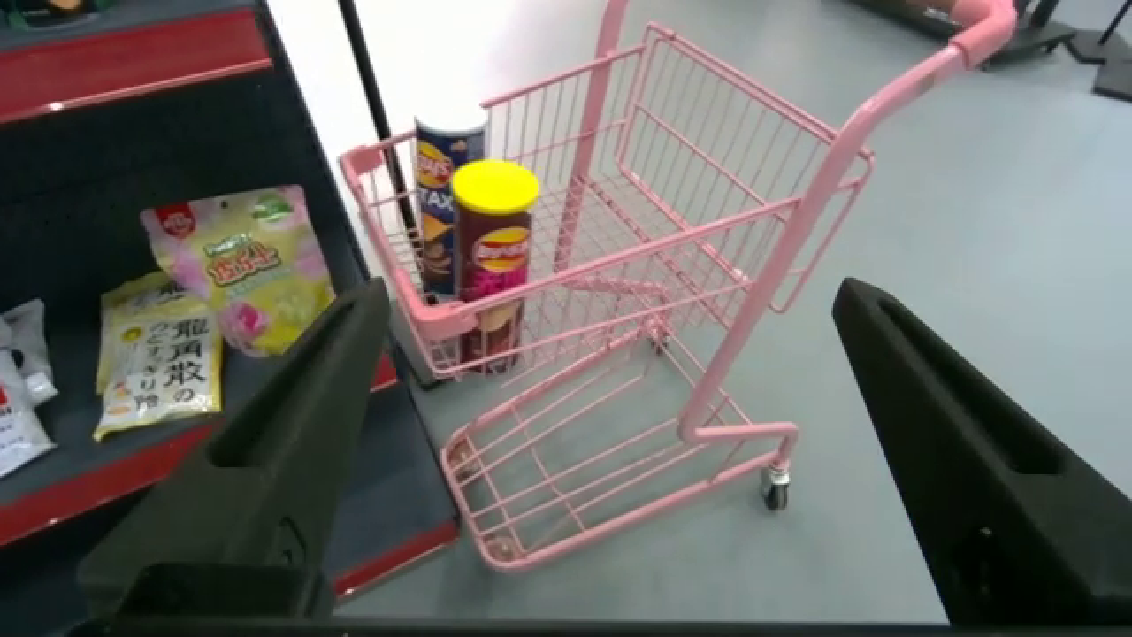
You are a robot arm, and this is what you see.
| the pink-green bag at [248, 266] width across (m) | 0.155 |
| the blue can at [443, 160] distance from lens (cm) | 55.6 |
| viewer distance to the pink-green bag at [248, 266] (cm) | 67.7 |
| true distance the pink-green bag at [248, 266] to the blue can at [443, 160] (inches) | 11.5 |
